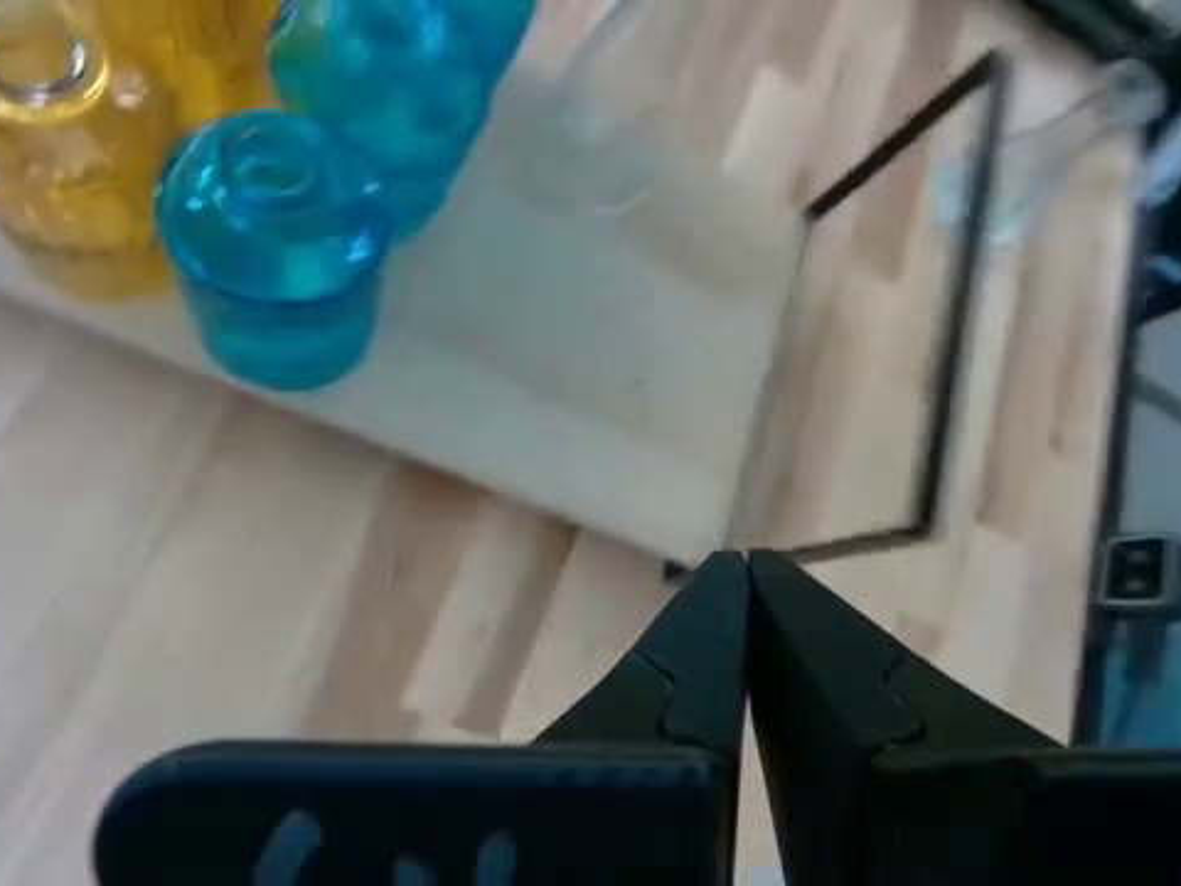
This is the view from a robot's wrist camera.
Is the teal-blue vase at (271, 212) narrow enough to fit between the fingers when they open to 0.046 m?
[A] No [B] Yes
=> A
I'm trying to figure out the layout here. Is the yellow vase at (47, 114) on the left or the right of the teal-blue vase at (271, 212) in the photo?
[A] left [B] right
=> A
